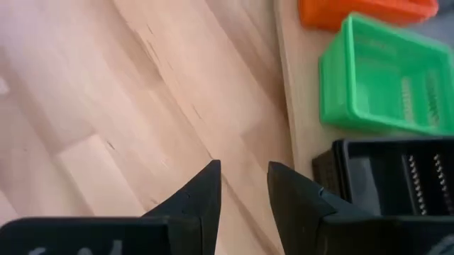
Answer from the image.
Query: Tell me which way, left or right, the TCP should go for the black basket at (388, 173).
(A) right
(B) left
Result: (A)
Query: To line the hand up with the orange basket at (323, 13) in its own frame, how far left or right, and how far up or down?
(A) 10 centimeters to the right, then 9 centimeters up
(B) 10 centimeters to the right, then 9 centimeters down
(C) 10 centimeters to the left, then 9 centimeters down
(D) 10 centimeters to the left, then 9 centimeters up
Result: (A)
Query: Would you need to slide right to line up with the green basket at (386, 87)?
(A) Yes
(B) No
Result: (A)
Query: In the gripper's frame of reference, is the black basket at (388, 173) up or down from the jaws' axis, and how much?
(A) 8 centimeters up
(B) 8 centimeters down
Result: (B)
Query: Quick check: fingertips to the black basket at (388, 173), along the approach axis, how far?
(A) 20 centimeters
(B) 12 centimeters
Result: (B)
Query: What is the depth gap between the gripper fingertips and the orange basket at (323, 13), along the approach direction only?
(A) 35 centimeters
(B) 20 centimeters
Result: (B)
